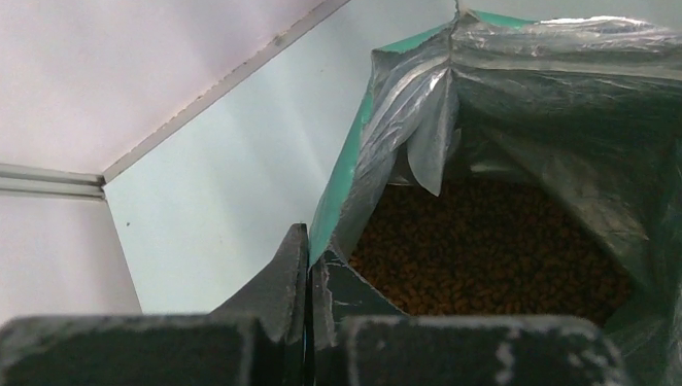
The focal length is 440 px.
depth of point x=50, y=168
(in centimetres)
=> Its depth is about 60 centimetres.
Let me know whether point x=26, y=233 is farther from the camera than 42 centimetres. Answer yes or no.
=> Yes
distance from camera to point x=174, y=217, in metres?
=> Somewhere near 0.60 metres.
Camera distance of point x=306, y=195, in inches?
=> Maybe 21 inches.
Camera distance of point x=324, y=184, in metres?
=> That's 0.52 metres.
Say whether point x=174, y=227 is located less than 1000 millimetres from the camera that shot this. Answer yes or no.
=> Yes
